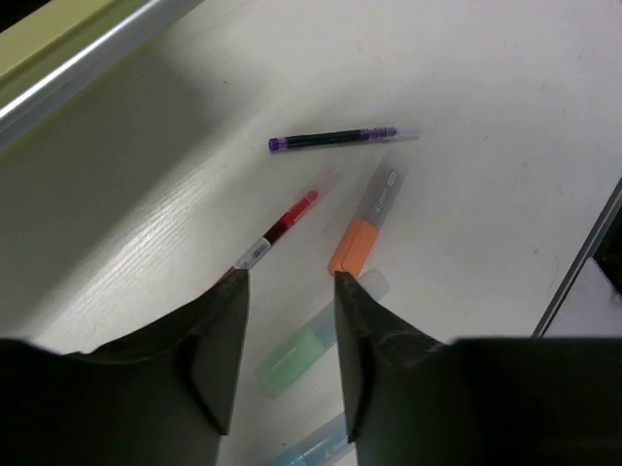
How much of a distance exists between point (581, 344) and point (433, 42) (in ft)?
1.315

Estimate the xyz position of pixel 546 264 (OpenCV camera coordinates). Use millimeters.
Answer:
(239, 27, 372)

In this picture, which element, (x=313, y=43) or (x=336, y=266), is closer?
(x=336, y=266)

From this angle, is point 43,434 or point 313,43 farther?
point 313,43

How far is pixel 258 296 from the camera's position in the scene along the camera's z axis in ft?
0.878

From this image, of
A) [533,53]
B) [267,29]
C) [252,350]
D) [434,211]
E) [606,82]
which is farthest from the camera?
[606,82]

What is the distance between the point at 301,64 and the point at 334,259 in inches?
6.38

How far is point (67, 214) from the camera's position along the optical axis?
234 millimetres

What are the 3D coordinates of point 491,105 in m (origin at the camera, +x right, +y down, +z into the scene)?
(0.189, -0.132, 0.380)

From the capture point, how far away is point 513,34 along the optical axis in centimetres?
41.1

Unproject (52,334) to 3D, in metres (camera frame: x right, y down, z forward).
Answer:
(-0.147, 0.057, 0.222)

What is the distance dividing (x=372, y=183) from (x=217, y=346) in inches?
9.48

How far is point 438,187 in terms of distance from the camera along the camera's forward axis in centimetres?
33.9

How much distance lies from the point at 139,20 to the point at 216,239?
15.2 cm

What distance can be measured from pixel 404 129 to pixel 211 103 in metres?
0.168

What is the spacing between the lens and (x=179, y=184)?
0.857 ft

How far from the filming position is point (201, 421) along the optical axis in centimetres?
8.4

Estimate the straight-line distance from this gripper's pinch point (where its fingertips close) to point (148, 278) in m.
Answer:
0.135

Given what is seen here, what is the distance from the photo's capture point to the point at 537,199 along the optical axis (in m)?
0.382

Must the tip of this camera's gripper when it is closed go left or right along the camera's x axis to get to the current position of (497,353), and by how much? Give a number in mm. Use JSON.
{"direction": "right", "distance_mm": 22}

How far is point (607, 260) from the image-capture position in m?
0.394

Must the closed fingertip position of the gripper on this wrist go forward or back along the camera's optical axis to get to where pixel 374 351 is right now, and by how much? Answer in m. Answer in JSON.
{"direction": "back", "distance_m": 0.077}

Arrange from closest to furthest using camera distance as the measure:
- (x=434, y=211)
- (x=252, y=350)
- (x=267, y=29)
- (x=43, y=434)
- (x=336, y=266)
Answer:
1. (x=43, y=434)
2. (x=252, y=350)
3. (x=336, y=266)
4. (x=267, y=29)
5. (x=434, y=211)

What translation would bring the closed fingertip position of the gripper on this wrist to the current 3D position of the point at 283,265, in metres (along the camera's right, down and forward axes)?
(-0.009, 0.004, 0.128)

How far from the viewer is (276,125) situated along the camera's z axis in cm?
29.4

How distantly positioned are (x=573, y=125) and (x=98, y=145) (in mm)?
474

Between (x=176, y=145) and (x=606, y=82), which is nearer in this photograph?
(x=176, y=145)
